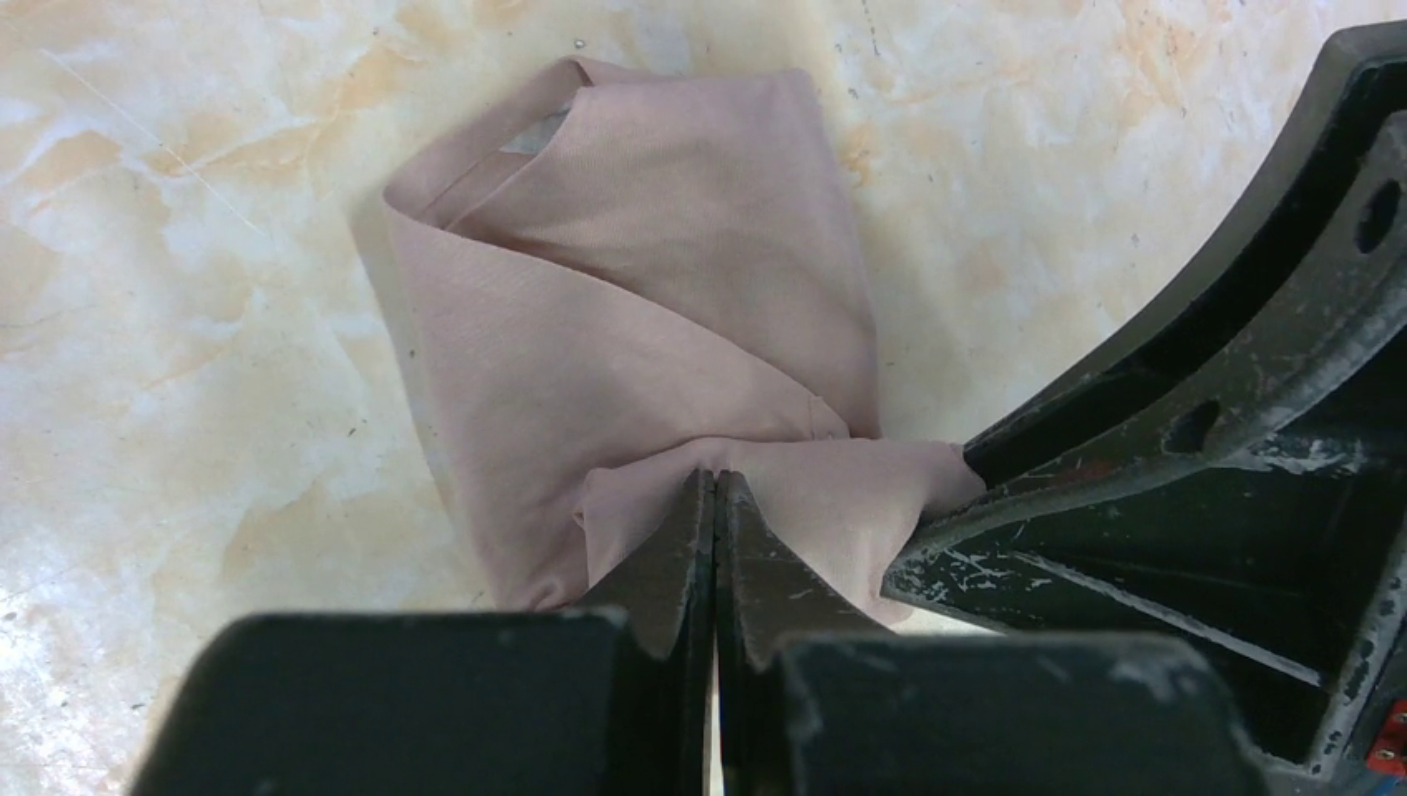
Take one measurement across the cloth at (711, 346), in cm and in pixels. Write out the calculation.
Real span ≈ 10.0 cm
Endpoints: (448, 459), (865, 281)
Apparent span = sqrt((865 - 448)^2 + (459 - 281)^2) = 453 px
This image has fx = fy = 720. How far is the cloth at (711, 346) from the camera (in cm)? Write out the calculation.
Distance = focal length * real span / apparent span = 720 * 10.0 / 453 = 15.9 cm
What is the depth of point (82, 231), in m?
0.12
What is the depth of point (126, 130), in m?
0.12
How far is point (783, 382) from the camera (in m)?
0.16
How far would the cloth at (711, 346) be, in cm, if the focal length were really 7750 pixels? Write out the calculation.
Distance = focal length * real span / apparent span = 7750 * 10.0 / 453 = 171.1 cm
